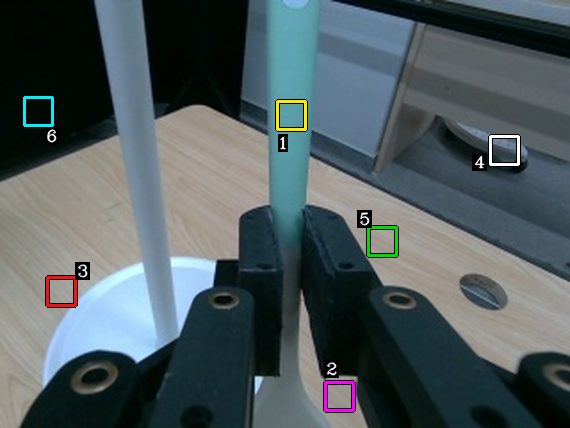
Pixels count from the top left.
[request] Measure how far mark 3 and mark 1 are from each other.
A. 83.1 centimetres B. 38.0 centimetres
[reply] B
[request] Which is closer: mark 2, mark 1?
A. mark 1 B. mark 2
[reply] A
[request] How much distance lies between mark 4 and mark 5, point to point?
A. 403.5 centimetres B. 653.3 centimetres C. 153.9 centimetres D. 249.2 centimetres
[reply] C
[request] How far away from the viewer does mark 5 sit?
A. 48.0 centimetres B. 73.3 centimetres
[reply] A
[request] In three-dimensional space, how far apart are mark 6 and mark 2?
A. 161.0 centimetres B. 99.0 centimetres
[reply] A
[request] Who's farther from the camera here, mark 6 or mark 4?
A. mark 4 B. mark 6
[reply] A
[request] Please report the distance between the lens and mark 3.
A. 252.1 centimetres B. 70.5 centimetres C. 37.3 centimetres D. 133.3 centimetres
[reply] C
